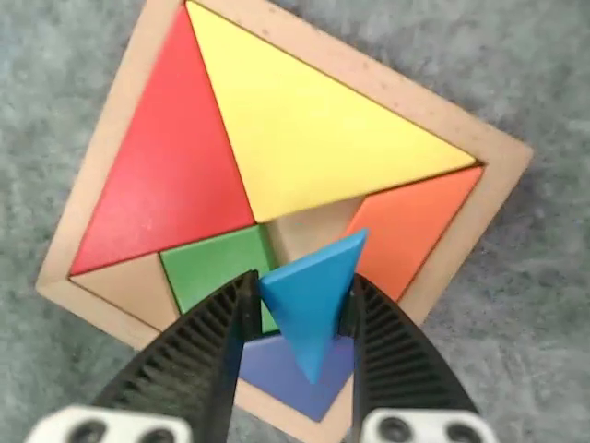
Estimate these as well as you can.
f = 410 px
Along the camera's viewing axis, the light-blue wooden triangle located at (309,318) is 12.1 cm out.
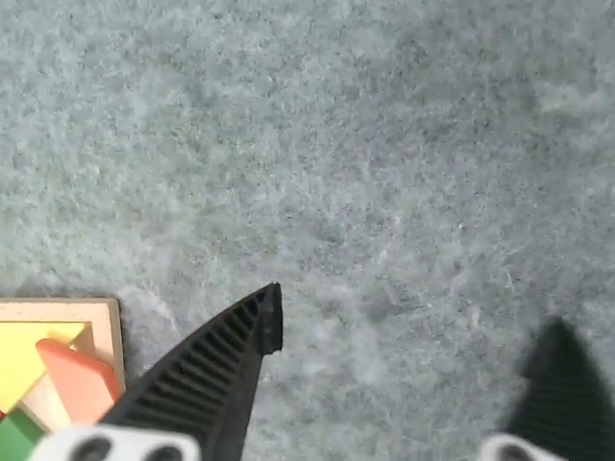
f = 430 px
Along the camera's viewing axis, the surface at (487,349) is 20.7 cm out.
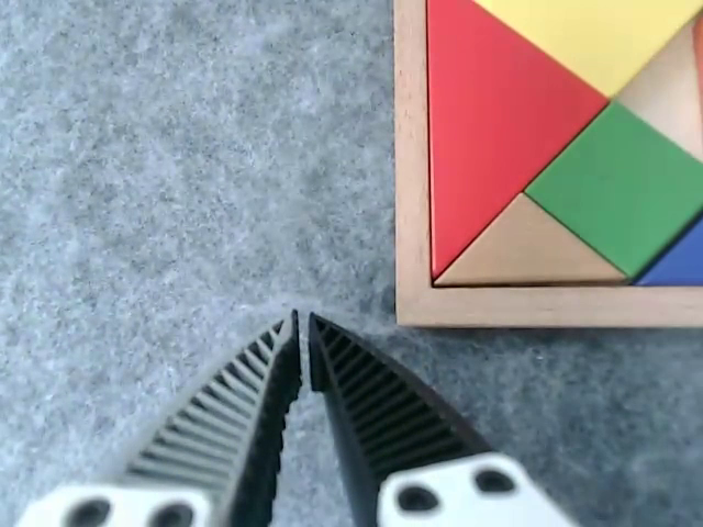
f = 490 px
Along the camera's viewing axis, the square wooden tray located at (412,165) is 14.3 cm out.
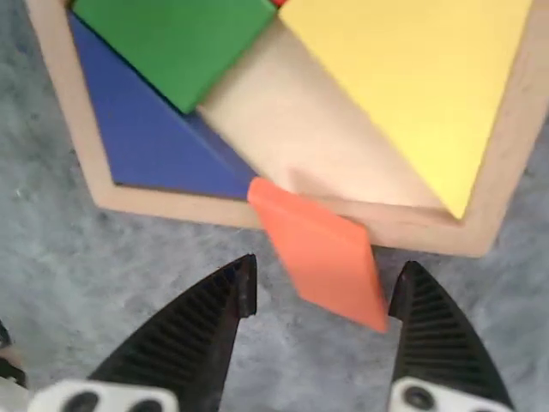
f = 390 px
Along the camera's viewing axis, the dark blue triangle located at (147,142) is 10.9 cm out.
